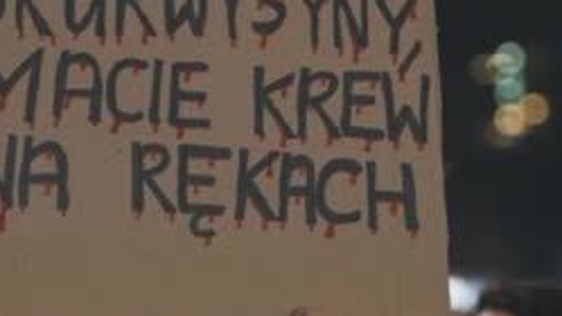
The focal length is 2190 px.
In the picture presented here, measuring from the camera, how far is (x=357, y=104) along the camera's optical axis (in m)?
3.61

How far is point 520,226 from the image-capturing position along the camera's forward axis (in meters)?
32.9

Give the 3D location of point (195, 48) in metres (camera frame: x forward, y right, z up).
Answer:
(3.62, -0.14, 0.18)

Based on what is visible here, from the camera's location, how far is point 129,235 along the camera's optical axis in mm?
3488

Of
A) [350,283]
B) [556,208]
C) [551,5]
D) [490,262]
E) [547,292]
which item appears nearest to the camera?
[350,283]

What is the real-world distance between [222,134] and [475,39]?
885cm

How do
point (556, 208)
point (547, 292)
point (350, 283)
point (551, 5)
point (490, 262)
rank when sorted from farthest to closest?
point (490, 262) > point (556, 208) > point (551, 5) > point (547, 292) > point (350, 283)

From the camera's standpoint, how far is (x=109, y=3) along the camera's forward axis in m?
3.60

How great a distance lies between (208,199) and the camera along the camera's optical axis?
139 inches

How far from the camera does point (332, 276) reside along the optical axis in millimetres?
3447

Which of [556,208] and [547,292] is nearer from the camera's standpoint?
[547,292]

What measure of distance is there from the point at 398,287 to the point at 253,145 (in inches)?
14.3

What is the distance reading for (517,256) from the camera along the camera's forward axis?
36760 millimetres

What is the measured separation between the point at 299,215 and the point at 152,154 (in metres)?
0.26

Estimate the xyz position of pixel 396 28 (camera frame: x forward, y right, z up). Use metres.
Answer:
(3.66, 0.19, 0.21)

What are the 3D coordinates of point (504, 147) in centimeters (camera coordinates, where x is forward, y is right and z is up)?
(2759, 279, 12)

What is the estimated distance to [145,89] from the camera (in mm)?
3577

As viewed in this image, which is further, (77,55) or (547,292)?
(547,292)

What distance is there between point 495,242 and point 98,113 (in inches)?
1266

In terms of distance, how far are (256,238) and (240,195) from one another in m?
0.07

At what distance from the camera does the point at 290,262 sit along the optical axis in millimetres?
3464

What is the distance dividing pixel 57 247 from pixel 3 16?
41cm

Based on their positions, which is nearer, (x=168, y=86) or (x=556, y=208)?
(x=168, y=86)
